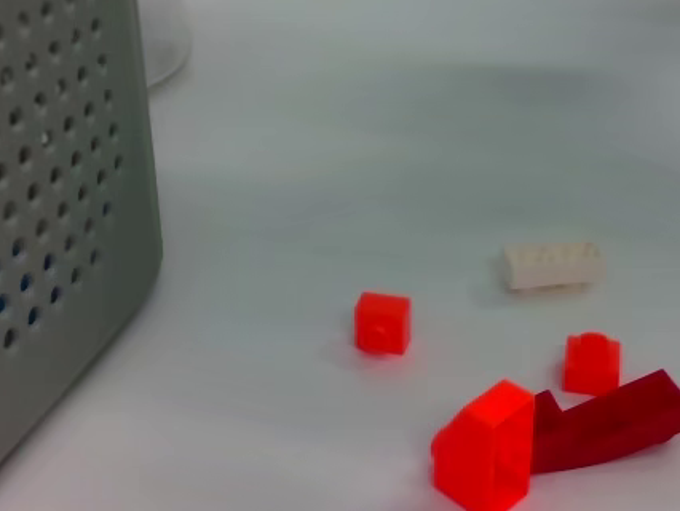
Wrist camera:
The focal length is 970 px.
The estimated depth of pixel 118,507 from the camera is 0.251 m.
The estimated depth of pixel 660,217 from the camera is 0.372 m.
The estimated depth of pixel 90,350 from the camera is 0.287 m.
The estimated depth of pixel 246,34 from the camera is 0.580 m.
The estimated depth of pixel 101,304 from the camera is 0.288 m.
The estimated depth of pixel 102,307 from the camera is 0.289 m.
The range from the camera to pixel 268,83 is 0.507 m.
